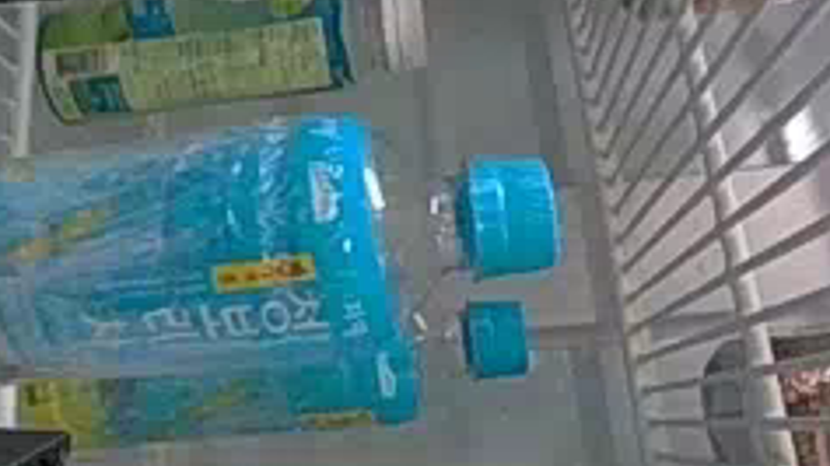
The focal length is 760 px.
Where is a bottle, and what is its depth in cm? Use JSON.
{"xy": [232, 250], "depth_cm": 18.3}
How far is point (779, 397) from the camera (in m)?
0.253
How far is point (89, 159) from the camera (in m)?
0.205
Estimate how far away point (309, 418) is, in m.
0.293
